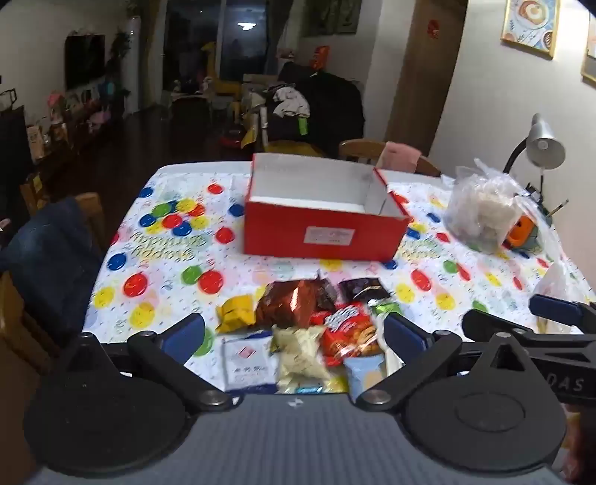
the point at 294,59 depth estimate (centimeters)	375
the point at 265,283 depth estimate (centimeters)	45
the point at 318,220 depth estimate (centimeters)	44
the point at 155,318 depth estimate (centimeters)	37
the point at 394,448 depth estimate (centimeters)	4
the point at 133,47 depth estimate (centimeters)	297
